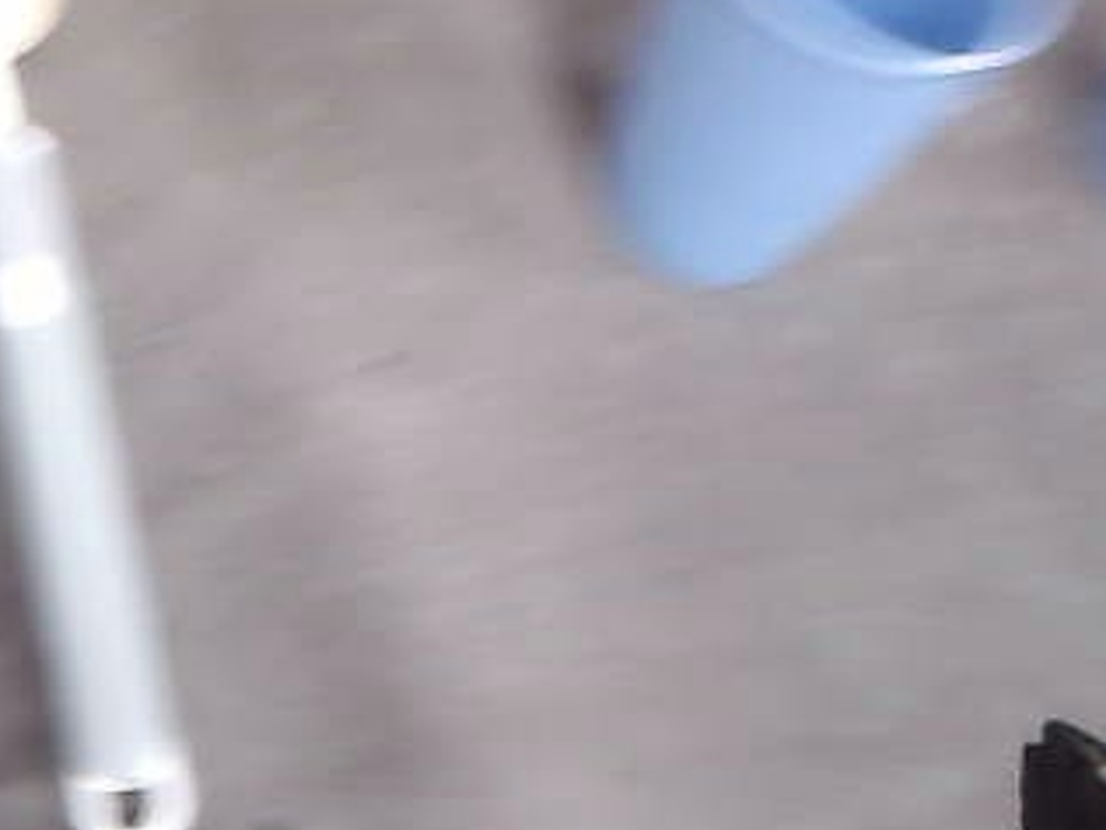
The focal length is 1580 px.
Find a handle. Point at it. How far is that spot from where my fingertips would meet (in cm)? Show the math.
Where the fingertips would meet: pixel (493, 786), depth ≈ 13.3 cm
Handle: pixel (124, 761), depth ≈ 32.4 cm
Ahead = object depth - fingertip depth = 32.4 - 13.3 = 19.1 cm
Right of the fingertips ≈ -7.5 cm
Down from the fingertips ≈ 3.4 cm
Straight-line distance = √(ahead² + right² + down²) = √(19.1² + (-7.5)² + 3.4²) = 20.8 cm
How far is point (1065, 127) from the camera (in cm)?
50.7
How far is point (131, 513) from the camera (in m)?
0.352
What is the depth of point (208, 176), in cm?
40.0
